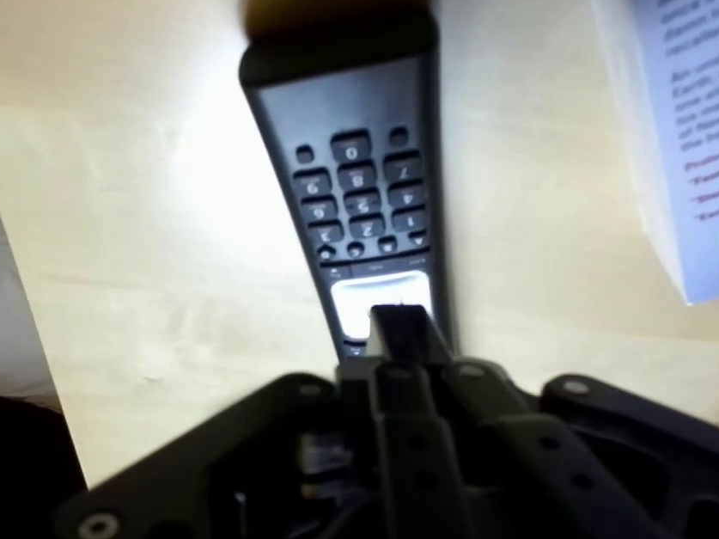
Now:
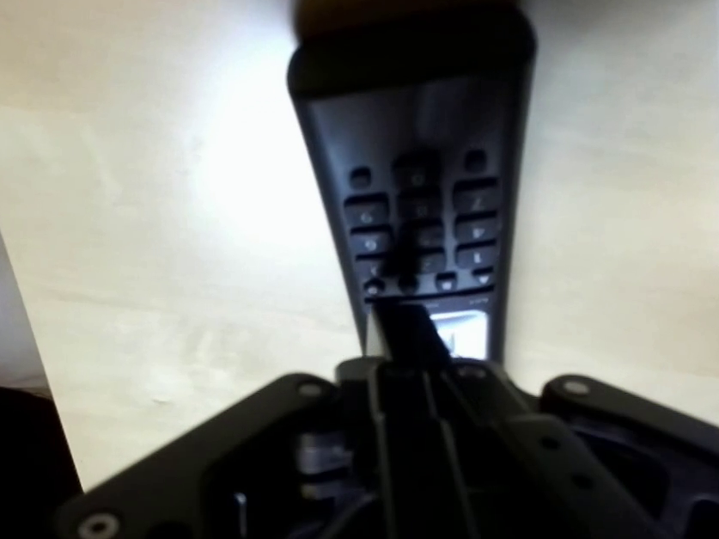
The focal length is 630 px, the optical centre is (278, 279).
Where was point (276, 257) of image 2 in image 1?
[246, 235]
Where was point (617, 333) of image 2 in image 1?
[554, 296]
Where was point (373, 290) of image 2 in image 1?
[325, 254]
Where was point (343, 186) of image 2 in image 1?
[291, 161]
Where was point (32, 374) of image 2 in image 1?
[31, 382]
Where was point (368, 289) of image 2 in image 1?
[321, 254]
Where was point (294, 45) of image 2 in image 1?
[245, 45]
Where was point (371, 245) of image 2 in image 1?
[319, 213]
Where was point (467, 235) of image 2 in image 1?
[399, 201]
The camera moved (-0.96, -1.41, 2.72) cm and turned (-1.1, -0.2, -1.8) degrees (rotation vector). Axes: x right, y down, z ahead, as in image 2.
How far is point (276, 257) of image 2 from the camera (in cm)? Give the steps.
In image 1: (246, 235)
Lens distortion: small
Without the rotation = (246, 235) rotated by (1.1, 0.2, 1.8) degrees = (250, 222)
Parallax in y = 222 - 257 = -35 px
Pixels from centre = 222 - 279 = -57 px
Depth = (focal length * move down - pixels from centre * move ahead) / parallax = (630 * (-1.41) - (-57) * 2.72) / (-35) = (-888.3 - (-155.04)) / (-35) = -733.26 / (-35) = 21.0 cm
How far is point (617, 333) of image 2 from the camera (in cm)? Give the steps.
In image 1: (554, 296)
Lens distortion: small
Without the rotation = (554, 296) rotated by (1.1, 0.2, 1.8) degrees = (556, 293)
Parallax in x = 556 - 617 = -61 px
Pixels from centre = 556 - 278 = 278 px
Depth = (focal length * move right - pixels from centre * move ahead) / parallax = (630 * (-0.96) - 278 * 2.72) / (-61) = (-604.8 - 756.16) / (-61) = -1360.96 / (-61) = 22.3 cm
